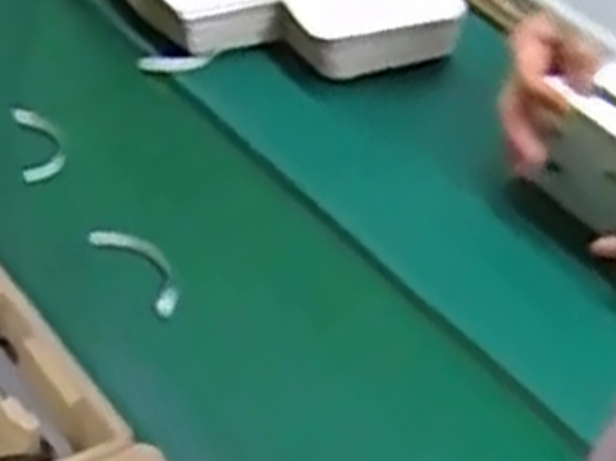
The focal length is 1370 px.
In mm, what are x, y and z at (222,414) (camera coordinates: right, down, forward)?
(-93, 202, 1497)

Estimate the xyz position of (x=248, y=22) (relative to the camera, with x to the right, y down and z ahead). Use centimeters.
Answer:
(-5.4, -18.5, 122.8)

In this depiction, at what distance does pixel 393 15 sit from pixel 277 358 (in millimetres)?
402

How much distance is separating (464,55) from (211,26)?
250mm

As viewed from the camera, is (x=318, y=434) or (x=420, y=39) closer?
(x=420, y=39)

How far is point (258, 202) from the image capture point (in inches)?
58.21

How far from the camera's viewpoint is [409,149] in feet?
4.487

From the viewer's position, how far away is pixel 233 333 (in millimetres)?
1489

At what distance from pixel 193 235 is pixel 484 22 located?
0.411 meters

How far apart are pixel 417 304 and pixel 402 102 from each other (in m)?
0.241

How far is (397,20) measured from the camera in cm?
130.9

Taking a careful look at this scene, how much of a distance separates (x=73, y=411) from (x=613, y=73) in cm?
58.8

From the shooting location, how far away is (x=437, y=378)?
1472 millimetres

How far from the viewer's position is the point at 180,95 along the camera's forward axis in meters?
1.319

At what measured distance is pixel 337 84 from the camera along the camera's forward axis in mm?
1297

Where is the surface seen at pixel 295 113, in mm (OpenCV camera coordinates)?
(-14, -112, 1331)

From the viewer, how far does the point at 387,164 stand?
4.515 feet

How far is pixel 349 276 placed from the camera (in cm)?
146.8

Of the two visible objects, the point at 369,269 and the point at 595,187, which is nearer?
the point at 595,187

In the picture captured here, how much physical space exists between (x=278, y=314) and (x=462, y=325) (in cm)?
19.3
